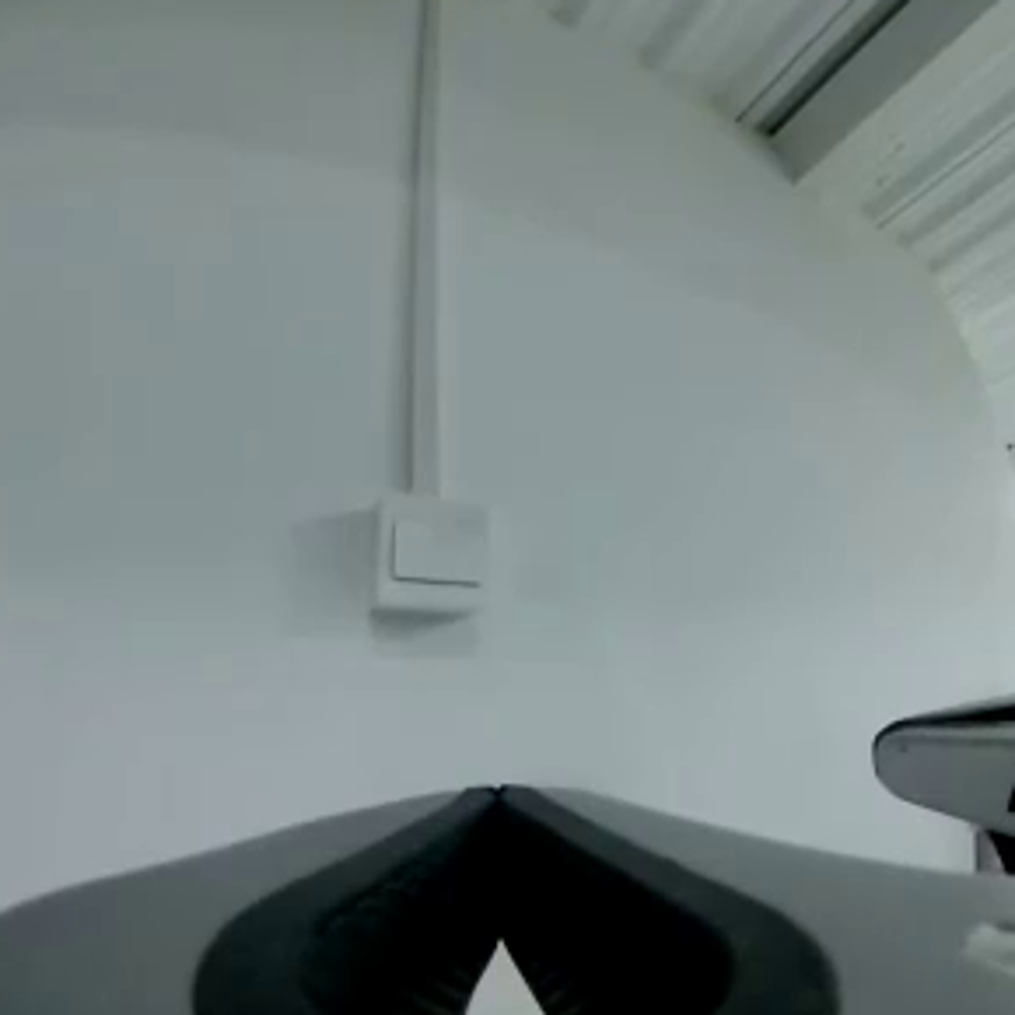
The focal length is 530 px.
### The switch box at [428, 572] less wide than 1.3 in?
Nope.

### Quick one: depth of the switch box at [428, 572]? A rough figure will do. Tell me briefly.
The switch box at [428, 572] has a depth from the camera of 37 cm.

